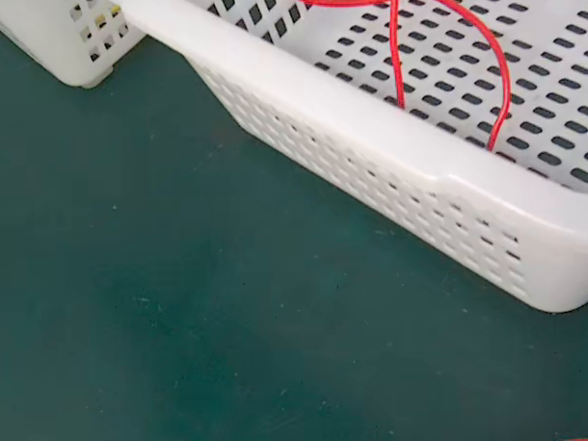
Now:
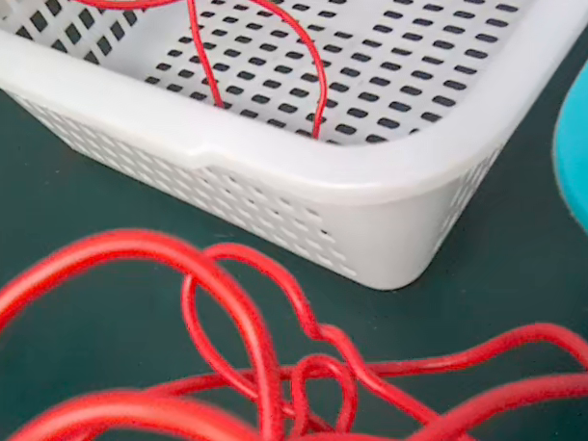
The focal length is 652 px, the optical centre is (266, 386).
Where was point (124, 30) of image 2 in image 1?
[301, 13]
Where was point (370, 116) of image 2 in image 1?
[544, 133]
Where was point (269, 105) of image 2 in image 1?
[439, 108]
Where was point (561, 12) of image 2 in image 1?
out of view
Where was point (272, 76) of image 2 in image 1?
[445, 78]
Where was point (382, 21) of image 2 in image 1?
[563, 35]
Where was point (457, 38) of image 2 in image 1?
out of view
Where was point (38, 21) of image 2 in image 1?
out of view
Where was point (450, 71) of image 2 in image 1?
out of view
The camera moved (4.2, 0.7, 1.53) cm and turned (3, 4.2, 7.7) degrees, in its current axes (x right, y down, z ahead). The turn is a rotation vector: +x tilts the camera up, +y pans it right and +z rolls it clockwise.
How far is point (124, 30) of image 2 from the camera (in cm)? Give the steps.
Same point in image 1: (301, 13)
Lens distortion: small, but non-square pixels can throw off triangulation
Depth ≈ 33.3 cm
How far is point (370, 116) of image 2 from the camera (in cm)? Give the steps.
Same point in image 1: (544, 133)
Lens distortion: small, but non-square pixels can throw off triangulation
Depth ≈ 28.6 cm
